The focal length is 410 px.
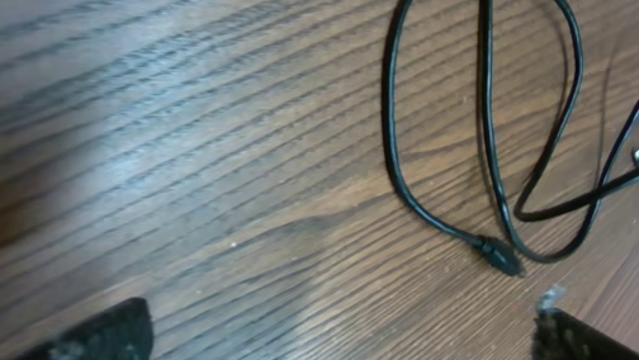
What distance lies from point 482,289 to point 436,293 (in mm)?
37

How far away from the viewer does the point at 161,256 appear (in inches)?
5.43

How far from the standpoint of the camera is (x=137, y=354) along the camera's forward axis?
9.1 cm

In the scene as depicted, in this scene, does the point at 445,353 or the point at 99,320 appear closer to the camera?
the point at 99,320

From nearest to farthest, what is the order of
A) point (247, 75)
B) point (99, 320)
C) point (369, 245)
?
point (99, 320) → point (247, 75) → point (369, 245)

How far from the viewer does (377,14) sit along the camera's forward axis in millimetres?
173

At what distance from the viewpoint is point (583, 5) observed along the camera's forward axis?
258 mm

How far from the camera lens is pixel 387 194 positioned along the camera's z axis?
0.606ft

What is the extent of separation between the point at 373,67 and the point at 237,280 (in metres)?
0.102

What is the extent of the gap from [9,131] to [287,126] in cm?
8.2

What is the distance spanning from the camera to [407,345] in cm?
20.0

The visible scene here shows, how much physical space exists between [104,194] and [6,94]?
3.6 centimetres

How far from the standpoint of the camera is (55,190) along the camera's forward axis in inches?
4.80

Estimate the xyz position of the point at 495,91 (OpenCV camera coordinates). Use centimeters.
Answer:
(9.6, -4.8, 21.8)

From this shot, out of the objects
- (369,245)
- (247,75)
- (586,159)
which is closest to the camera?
(247,75)

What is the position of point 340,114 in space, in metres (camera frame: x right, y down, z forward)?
(0.009, -0.027, 0.168)

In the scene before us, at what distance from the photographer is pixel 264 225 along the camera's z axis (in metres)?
0.155

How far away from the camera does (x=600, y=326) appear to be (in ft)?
1.011

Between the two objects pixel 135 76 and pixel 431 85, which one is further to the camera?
pixel 431 85

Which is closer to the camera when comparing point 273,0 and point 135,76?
point 135,76

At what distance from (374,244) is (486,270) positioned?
0.085 metres

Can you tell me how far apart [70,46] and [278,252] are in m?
0.094

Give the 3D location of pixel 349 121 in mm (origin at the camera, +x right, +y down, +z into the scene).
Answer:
(13, -24, 171)
